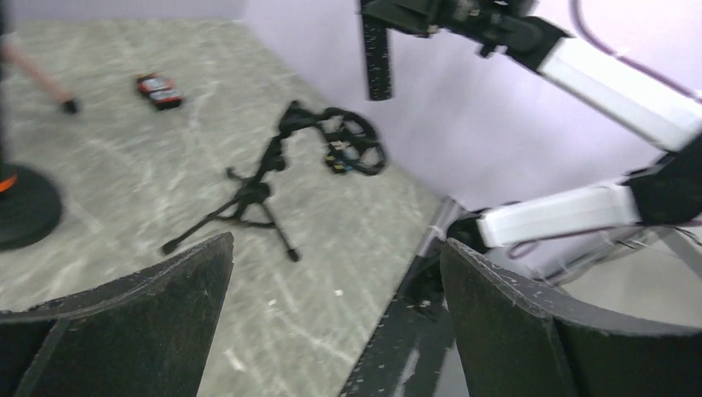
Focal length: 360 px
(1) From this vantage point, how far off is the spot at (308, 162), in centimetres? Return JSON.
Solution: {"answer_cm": 68.7}
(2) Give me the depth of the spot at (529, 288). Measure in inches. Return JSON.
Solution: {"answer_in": 3.6}
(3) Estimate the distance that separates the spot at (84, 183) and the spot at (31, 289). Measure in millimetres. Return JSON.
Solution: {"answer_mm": 142}
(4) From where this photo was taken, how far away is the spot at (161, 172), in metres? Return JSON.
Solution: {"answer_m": 0.494}
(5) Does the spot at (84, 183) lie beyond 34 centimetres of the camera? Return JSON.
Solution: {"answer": true}
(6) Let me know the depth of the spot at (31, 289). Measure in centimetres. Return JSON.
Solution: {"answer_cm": 33.4}
